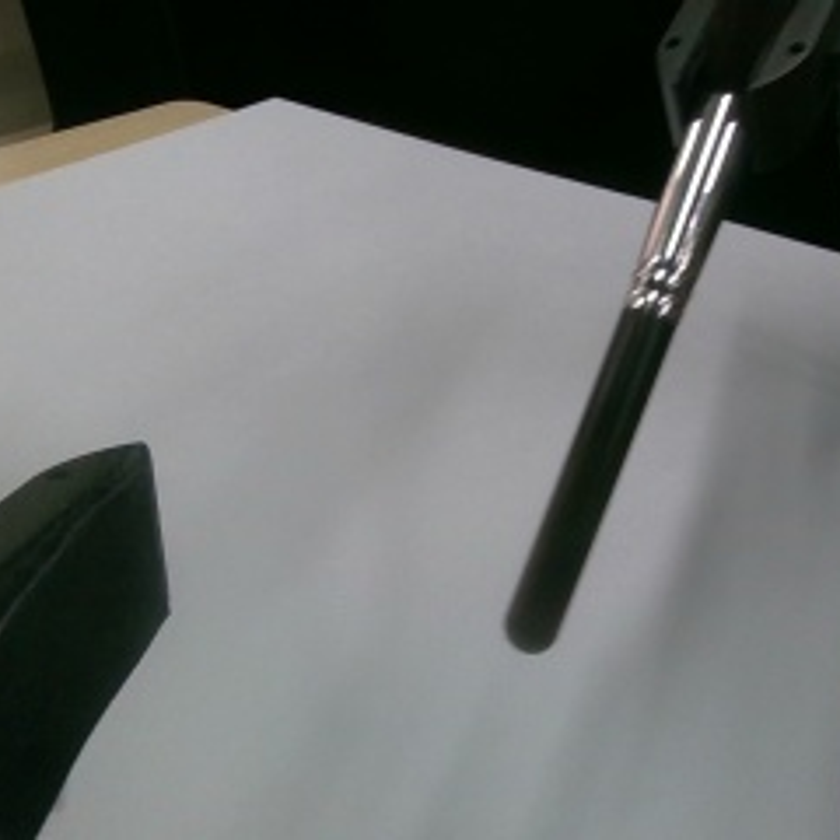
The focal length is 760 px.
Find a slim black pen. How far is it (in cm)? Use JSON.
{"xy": [687, 211], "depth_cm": 14.9}
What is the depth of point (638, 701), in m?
0.22
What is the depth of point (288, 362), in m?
0.34
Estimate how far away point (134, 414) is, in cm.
29.8
